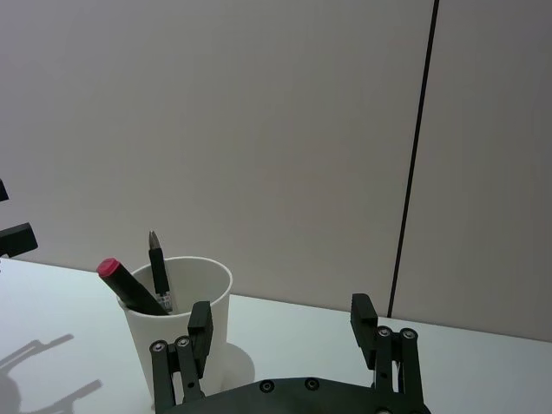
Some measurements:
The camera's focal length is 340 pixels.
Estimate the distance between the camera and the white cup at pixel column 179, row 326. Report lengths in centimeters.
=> 23.7 centimeters
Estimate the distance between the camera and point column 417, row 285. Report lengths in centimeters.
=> 39.1 centimeters
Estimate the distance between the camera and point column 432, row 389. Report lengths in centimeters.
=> 31.0 centimeters
